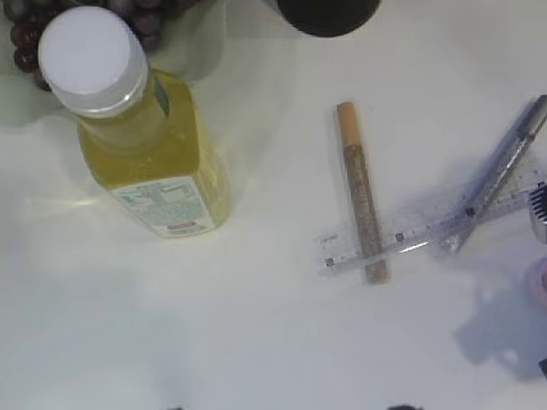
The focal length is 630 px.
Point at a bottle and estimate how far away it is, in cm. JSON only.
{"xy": [147, 150], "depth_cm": 30.2}
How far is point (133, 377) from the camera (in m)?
0.432
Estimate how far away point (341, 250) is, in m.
0.432
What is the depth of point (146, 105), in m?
0.272
